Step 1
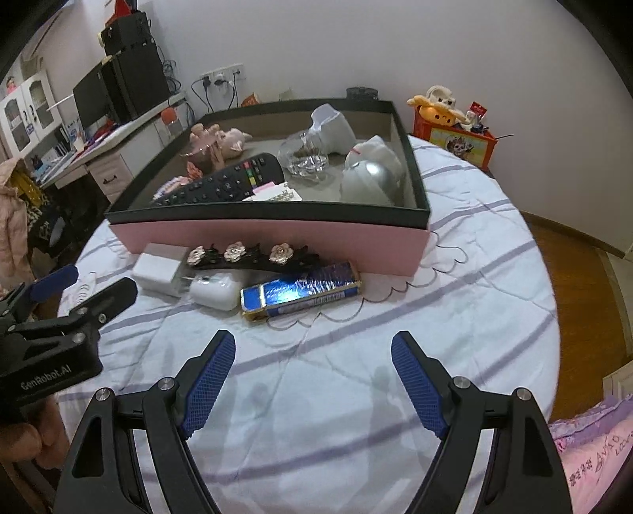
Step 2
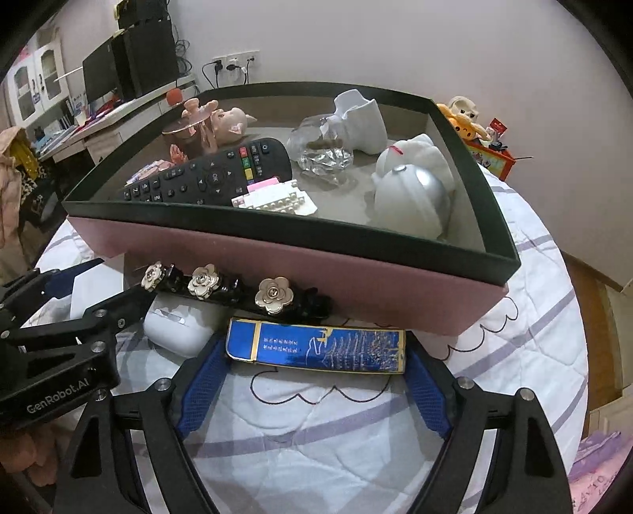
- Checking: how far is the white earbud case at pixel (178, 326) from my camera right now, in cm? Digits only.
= 9.8
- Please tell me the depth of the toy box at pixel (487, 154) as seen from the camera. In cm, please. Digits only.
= 63.8
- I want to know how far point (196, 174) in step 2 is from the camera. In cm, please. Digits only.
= 14.8
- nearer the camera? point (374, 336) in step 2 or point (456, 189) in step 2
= point (374, 336) in step 2
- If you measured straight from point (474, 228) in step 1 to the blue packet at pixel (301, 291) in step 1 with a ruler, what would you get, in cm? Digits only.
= 16.6
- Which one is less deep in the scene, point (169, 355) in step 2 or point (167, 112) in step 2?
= point (169, 355) in step 2
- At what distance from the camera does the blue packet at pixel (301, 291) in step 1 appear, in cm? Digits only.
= 15.4
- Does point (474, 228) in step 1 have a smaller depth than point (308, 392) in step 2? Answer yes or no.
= No
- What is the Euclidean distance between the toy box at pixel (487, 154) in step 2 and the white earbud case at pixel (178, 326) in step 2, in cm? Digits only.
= 98.6
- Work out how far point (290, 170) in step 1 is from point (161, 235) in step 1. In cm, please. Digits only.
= 14.6
